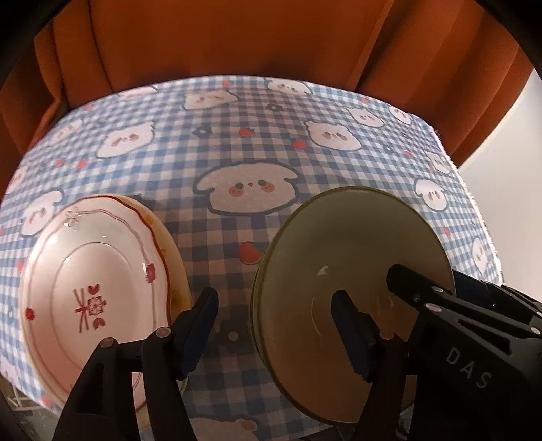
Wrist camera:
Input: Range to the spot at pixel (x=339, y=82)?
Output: 38.8 centimetres
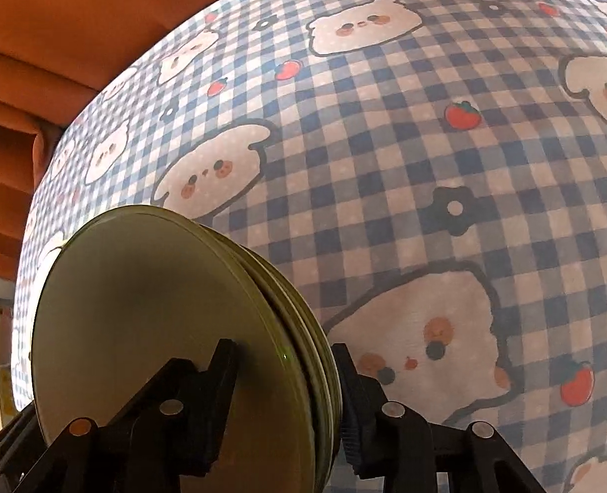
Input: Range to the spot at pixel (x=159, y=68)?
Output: 33.1 centimetres
